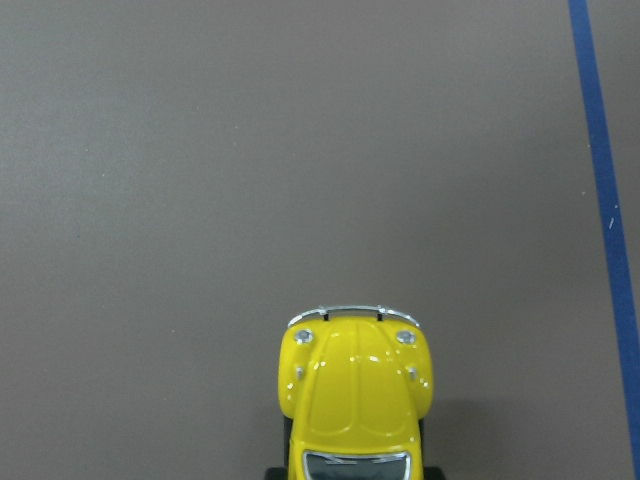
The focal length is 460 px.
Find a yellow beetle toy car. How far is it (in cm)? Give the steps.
Position in the image: (354, 370)
Endpoints: (278, 392), (432, 392)
Apparent size = 432 - 278 = 154 px
Real size ~ 4.6 cm
Depth = focal length * real size / apparent size = 460 * 4.6 / 154 = 13.7 cm
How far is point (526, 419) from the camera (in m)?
0.209
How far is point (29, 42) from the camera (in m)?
0.255
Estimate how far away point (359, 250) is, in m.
0.227
